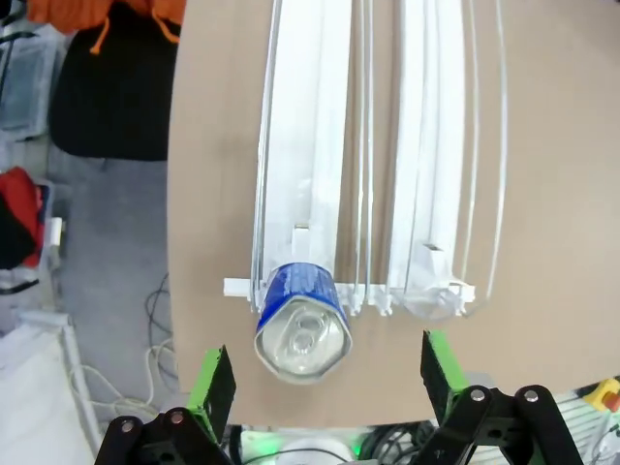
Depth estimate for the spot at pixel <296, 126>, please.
Maybe 29.3 cm.
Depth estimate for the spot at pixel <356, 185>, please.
Maybe 30.9 cm.
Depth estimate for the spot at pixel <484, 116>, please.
Maybe 30.6 cm.
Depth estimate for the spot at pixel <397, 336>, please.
Maybe 34.4 cm.
